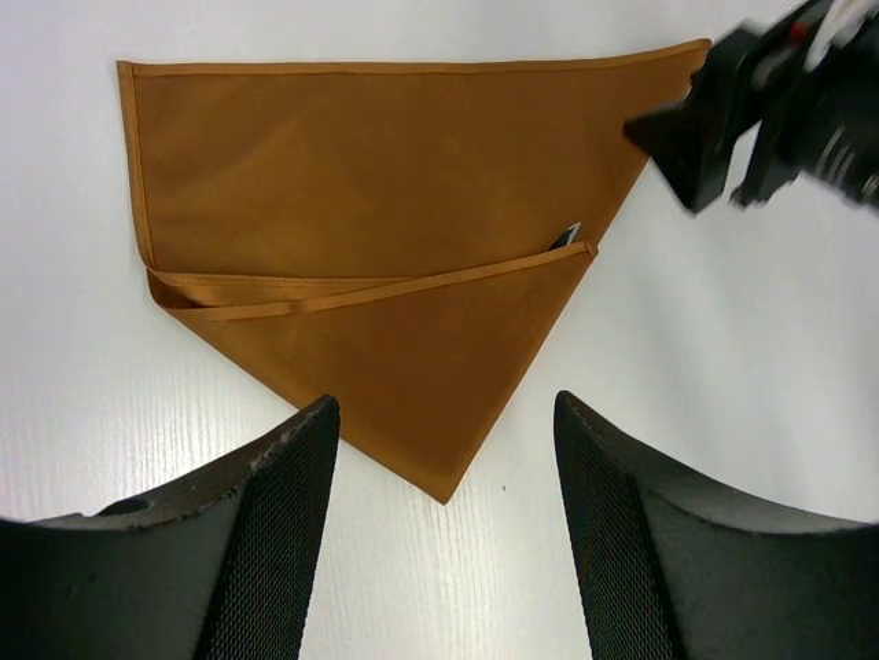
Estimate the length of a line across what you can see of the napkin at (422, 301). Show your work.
Real span ≈ 31.7 cm
Edges: (413, 63), (430, 495)
Apparent span = √((430 − 413)² + (495 − 63)²) = 432 px
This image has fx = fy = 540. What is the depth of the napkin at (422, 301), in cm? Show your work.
Distance = focal length × real span / apparent span = 540 × 31.7 / 432 = 39.6 cm
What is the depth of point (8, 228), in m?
0.32
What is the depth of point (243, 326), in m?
0.35
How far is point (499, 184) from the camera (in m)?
0.42
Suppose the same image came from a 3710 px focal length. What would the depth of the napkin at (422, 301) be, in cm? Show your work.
Distance = focal length × real span / apparent span = 3710 × 31.7 / 432 = 272.2 cm
